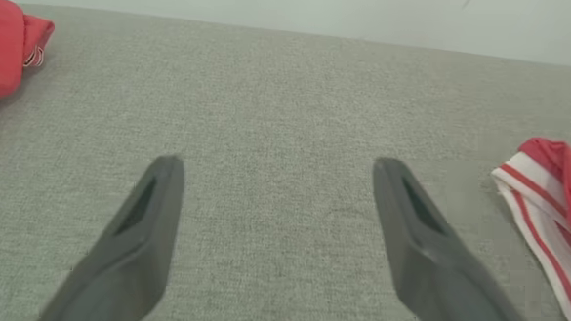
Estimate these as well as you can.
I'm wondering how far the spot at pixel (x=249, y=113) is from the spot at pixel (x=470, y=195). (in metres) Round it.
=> Roughly 0.13 metres in a straight line.
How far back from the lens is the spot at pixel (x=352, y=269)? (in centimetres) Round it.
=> I'd estimate 20 centimetres.
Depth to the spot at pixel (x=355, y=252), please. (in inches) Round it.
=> I'd estimate 8 inches.
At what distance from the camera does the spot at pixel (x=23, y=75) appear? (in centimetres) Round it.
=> About 29 centimetres.
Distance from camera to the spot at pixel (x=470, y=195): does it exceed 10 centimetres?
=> Yep
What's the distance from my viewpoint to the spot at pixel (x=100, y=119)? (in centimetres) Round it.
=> Estimated at 26 centimetres.
